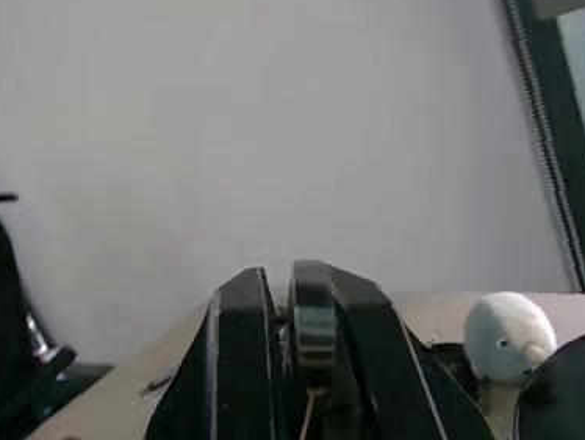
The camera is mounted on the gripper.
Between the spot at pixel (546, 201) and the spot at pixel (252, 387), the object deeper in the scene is the spot at pixel (546, 201).
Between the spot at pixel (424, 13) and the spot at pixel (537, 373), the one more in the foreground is the spot at pixel (537, 373).
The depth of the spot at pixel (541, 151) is 0.780 m.
